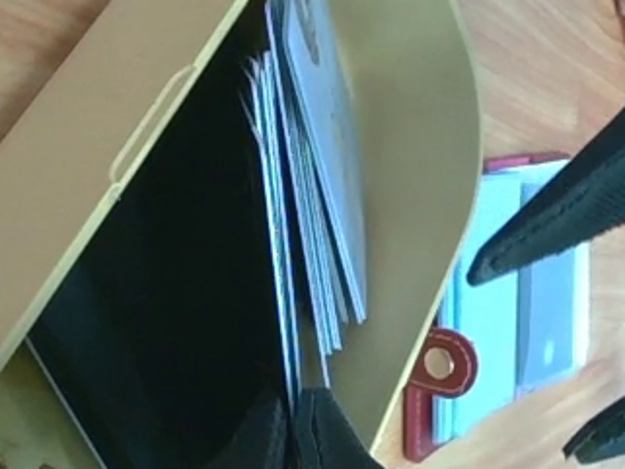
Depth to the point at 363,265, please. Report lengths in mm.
about 215 mm
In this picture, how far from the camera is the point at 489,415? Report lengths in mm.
about 362 mm
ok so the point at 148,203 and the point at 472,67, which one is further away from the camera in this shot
the point at 472,67
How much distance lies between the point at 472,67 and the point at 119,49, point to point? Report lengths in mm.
about 103 mm
